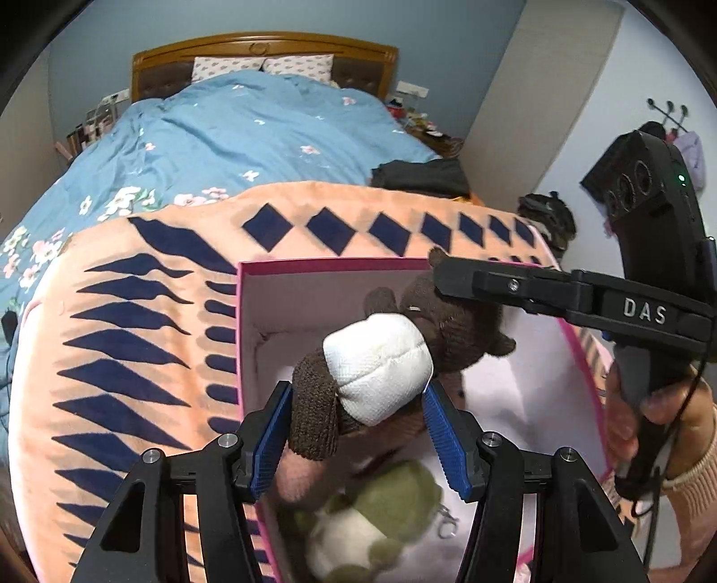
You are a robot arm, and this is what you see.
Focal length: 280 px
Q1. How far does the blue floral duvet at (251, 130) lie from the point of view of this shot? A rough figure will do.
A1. 28 inches

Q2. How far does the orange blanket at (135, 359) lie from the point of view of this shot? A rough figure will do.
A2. 8 inches

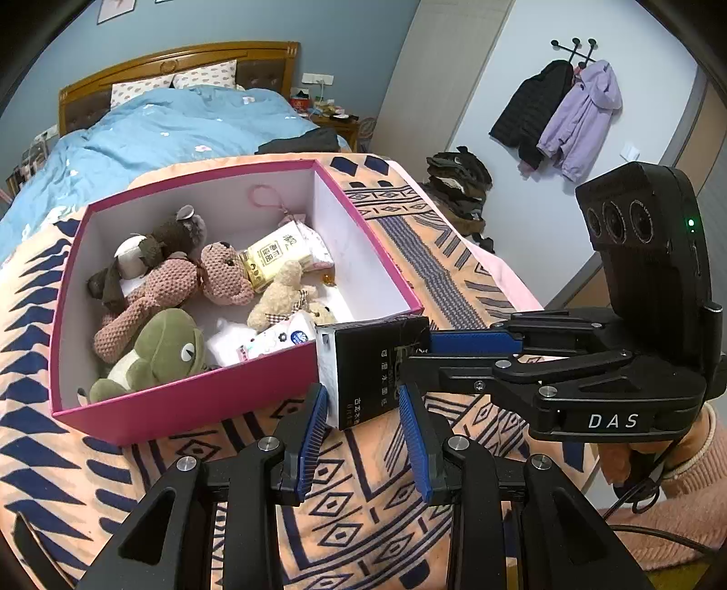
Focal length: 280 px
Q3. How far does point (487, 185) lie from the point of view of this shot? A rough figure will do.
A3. 55 inches

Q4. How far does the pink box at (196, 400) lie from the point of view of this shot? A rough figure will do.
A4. 6 inches

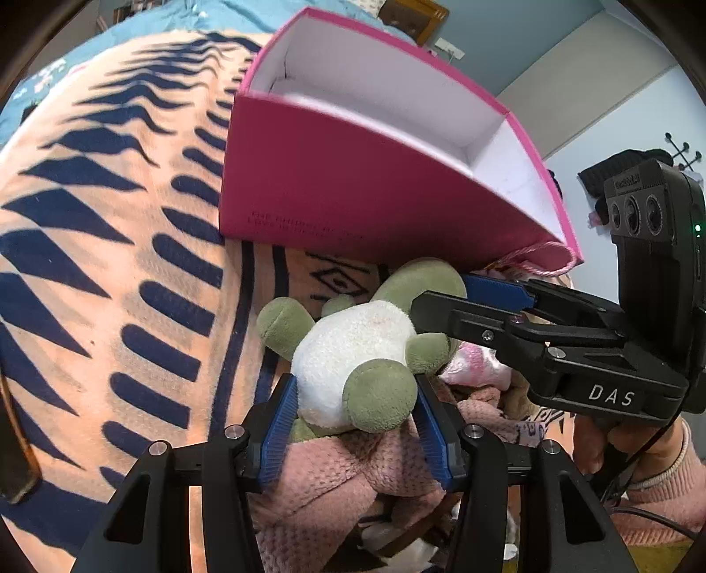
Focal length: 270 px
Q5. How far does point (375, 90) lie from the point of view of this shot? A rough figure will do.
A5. 10 inches

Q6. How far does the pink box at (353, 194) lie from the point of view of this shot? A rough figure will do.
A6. 5 inches

